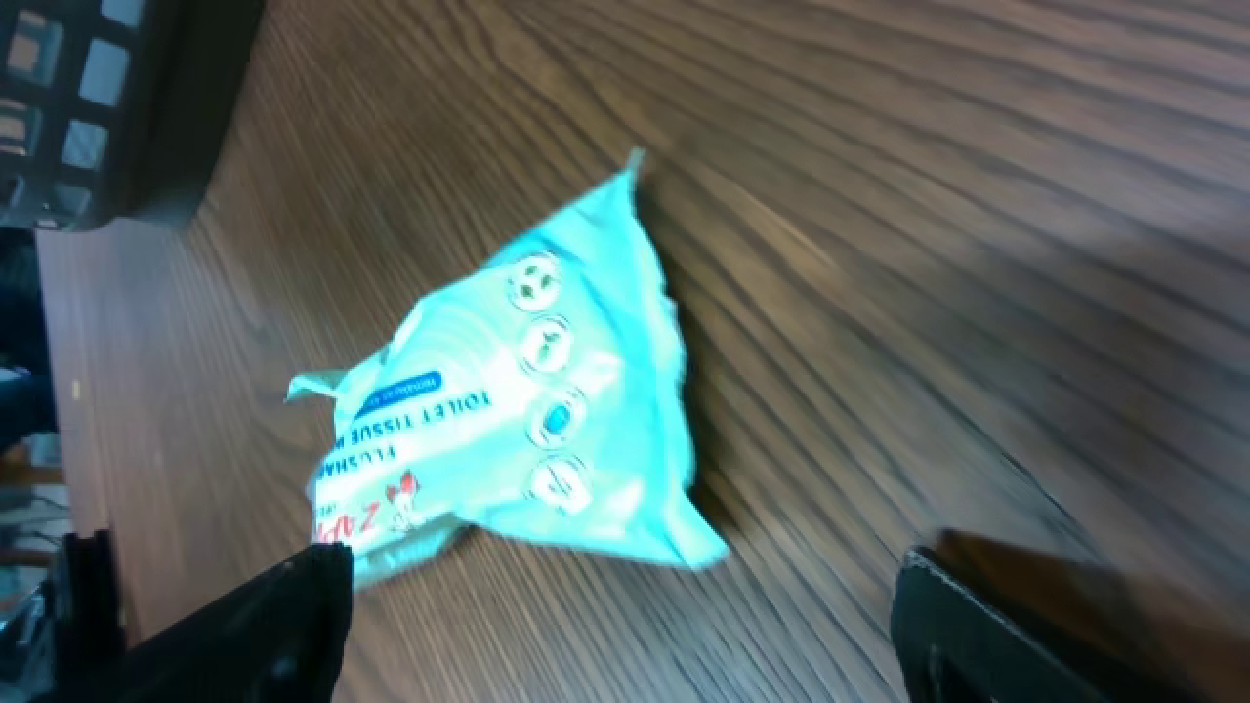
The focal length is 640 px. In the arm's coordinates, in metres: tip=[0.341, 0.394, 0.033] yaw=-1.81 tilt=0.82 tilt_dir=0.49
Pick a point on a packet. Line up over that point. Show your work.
Packet: at (514, 432)
Going straight down, the gripper lands at: (706, 555)
Error right in the picture ≈ -0.039 m
Error up in the picture ≈ 0.022 m
Picture right, in the arm's axes = (cos(yaw), sin(yaw)) = (cos(-1.81), sin(-1.81)) = (-0.237, -0.972)
Picture up, in the arm's axes = (-sin(yaw), cos(yaw)) = (0.972, -0.237)
Move = error right · picture right + error up · picture up = -0.039 · (-0.237, -0.972) + 0.022 · (0.972, -0.237) = (0.031, 0.033) m
Target = tip + move = (0.341, 0.394) + (0.031, 0.033) = (0.372, 0.427) m
Distance to move = √(0.031² + 0.033²) = 0.045 m
Lined up to begin with (within 0.02 m)? 0.045 ≥ 0.02, so no
